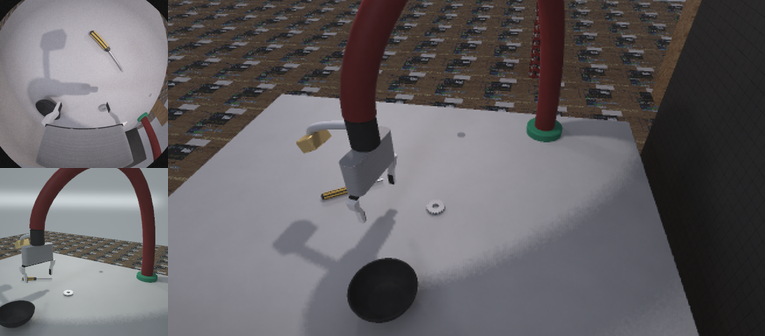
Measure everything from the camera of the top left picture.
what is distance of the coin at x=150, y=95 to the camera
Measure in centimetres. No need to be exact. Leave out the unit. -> 20
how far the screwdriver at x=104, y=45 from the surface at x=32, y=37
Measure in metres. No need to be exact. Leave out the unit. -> 0.20
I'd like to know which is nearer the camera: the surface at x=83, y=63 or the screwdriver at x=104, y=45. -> screwdriver at x=104, y=45
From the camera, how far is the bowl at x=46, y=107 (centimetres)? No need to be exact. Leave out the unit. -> 24
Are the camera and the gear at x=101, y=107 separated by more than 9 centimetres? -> Yes
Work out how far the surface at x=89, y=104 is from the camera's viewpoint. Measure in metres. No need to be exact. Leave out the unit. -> 0.22
